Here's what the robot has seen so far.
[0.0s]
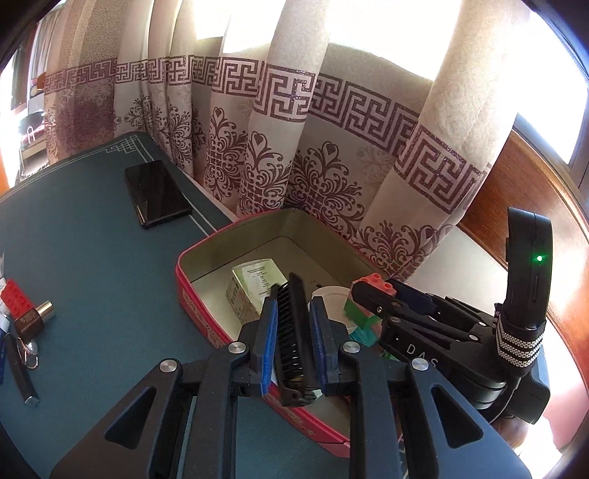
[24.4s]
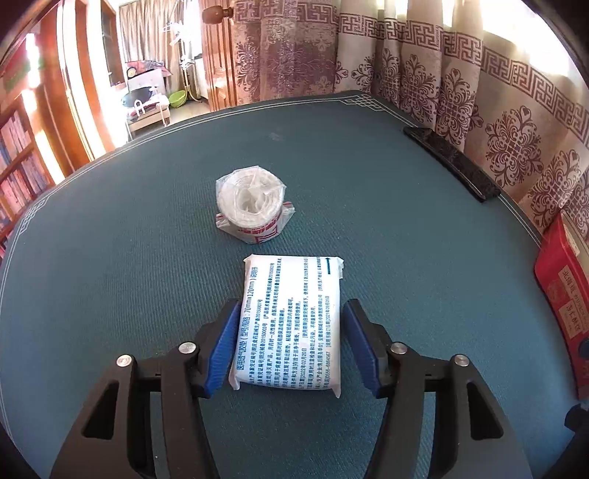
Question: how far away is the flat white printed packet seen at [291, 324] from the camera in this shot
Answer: 10.4 cm.

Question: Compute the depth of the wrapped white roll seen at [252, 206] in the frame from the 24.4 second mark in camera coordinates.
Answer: 12.3 cm.

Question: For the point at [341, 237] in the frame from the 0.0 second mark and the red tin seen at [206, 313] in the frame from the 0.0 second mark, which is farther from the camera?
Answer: The point at [341, 237] in the frame from the 0.0 second mark.

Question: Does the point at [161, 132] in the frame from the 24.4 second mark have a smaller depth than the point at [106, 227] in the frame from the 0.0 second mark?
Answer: No.

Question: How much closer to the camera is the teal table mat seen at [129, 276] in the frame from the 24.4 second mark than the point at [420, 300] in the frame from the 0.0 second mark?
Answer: 3.0 cm.

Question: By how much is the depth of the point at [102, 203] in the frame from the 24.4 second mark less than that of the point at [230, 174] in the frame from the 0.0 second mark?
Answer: 12.1 cm.

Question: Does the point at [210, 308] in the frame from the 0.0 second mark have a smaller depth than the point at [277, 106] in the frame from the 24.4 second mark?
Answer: Yes.

